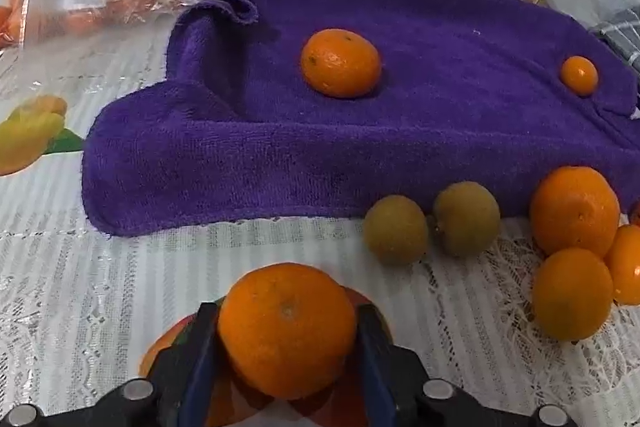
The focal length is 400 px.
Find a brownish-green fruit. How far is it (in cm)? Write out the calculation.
Pixel: (394, 224)
Edge pixels: (395, 195), (395, 265)
Apparent size = 265 - 195 = 70 px
Actual size: about 2.5 cm
Depth = focal length * actual size / apparent size = 400 * 2.5 / 70 = 14.3 cm
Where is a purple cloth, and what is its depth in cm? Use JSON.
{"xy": [233, 137], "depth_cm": 13.0}
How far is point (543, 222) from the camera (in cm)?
13.5
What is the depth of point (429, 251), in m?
0.147
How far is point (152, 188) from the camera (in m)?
0.137
